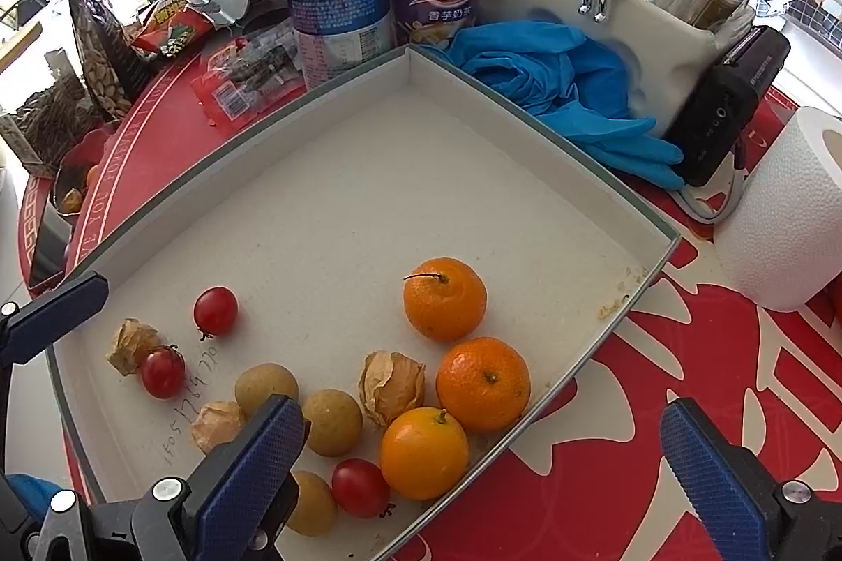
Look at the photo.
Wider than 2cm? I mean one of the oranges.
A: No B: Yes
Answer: B
